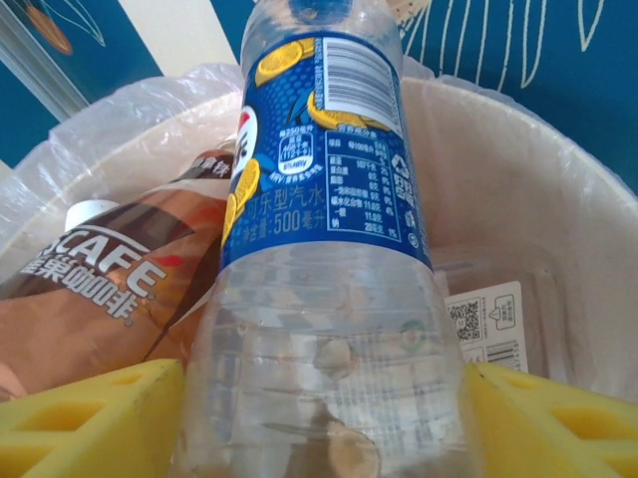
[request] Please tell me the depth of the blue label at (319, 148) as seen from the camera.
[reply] around 9.6 centimeters
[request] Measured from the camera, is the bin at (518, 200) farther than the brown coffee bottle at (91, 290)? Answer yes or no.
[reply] yes
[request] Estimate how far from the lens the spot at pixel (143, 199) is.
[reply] around 12.6 centimeters
